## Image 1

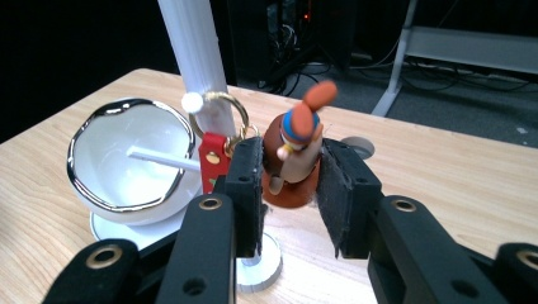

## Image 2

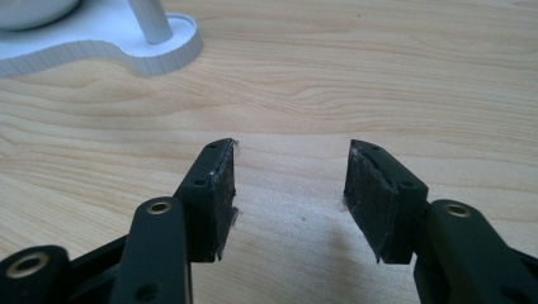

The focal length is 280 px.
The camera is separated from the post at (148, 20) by 0.19 m.
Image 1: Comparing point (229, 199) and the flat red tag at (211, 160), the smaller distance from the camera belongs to point (229, 199).
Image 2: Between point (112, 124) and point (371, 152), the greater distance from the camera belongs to point (112, 124).
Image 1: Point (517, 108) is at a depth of 1.40 m.
